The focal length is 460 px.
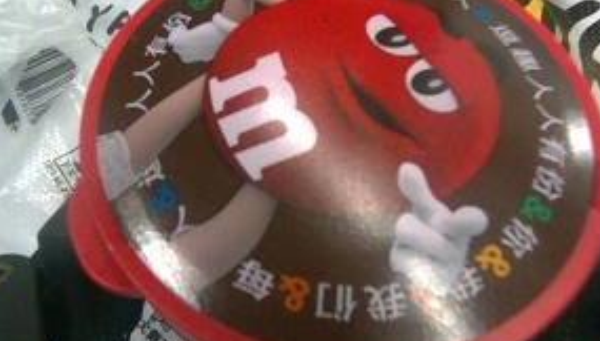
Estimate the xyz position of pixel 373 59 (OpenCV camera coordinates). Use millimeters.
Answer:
(8, -13, 52)

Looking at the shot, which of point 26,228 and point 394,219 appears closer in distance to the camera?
point 394,219

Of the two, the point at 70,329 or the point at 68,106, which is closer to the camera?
the point at 70,329

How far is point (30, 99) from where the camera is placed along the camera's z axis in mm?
137

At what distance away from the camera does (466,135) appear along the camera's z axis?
0.049 meters

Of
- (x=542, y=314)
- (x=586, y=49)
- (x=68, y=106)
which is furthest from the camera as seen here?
(x=68, y=106)

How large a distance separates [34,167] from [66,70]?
36 mm

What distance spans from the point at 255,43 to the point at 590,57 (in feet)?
0.299

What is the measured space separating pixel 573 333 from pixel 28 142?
13.6 cm

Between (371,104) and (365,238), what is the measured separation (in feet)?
0.049

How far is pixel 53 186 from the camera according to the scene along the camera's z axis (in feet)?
0.398

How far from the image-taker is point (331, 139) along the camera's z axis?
0.047 metres

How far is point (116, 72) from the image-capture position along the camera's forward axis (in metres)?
0.053

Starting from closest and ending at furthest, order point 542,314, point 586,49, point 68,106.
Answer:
point 542,314 → point 586,49 → point 68,106

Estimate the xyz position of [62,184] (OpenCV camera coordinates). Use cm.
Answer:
(-6.5, 0.4, 12.2)

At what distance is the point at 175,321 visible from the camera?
41mm

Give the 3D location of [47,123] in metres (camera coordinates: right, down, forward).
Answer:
(-0.076, -0.014, 0.132)

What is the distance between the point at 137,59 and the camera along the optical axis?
0.053 meters

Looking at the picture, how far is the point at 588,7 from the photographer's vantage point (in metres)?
0.113

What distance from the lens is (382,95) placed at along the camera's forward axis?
50 mm

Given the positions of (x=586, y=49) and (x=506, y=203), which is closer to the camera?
(x=506, y=203)

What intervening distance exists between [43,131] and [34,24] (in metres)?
0.031
